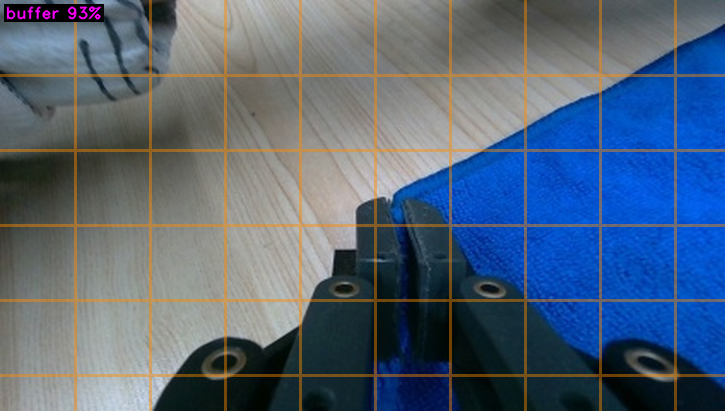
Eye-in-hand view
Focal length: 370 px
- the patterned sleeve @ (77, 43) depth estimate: 106mm
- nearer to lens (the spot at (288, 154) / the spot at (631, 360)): the spot at (631, 360)
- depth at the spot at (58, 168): 163mm
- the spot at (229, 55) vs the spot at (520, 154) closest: the spot at (520, 154)
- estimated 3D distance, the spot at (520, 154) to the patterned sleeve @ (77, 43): 139mm
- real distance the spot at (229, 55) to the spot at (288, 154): 76mm
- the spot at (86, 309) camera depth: 129mm
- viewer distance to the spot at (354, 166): 145mm
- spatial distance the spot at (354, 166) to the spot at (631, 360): 106mm
